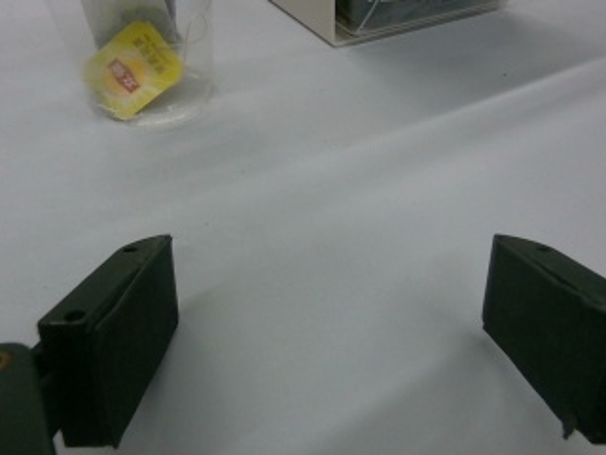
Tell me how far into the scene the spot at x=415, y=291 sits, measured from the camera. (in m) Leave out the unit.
0.116
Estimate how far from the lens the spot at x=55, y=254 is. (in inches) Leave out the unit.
4.5
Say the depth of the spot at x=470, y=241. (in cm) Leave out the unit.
13.0
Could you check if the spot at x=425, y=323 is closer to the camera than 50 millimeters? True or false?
False
